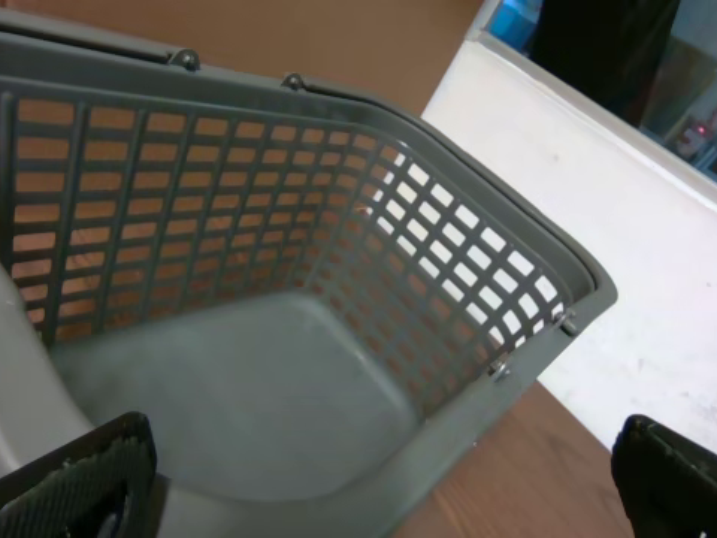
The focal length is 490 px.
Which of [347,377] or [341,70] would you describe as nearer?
[347,377]

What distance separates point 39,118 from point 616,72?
29.83 inches

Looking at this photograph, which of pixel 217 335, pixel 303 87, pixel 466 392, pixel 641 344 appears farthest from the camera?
pixel 641 344

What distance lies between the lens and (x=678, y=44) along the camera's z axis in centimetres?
66.9

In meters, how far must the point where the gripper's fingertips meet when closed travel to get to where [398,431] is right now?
0.43

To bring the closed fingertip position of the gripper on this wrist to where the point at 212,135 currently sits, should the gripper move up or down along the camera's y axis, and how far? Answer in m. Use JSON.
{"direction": "up", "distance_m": 0.136}

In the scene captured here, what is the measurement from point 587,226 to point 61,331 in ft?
2.22

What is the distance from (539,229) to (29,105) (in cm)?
38.8

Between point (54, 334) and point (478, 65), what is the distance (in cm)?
74.6

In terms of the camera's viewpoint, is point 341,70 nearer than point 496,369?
No

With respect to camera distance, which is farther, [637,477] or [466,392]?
[466,392]

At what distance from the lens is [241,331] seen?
51.7cm

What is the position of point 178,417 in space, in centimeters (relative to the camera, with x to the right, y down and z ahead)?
(-15.1, 12.5, 41.4)

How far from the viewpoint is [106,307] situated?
1.335 ft

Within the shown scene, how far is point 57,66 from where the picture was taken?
0.27 metres

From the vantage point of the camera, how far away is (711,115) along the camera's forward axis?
647 millimetres

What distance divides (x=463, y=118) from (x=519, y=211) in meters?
0.46

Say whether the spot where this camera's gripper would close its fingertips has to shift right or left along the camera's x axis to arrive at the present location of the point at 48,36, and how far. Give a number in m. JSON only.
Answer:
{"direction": "left", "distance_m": 0.166}

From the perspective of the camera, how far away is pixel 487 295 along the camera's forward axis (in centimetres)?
48.4

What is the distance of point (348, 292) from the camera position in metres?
0.57

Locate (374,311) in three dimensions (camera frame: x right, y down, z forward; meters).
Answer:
(0.018, 0.049, 0.556)

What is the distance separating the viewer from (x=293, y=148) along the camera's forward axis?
0.44 meters

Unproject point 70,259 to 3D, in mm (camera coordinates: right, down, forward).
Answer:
(-204, -7, 352)

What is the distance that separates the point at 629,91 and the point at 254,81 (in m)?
0.61

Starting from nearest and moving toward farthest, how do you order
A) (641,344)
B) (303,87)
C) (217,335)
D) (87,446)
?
(87,446) < (303,87) < (217,335) < (641,344)

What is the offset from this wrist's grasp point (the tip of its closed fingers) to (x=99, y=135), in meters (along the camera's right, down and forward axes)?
(-0.164, -0.117, 0.212)

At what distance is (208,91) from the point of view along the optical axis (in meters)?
0.34
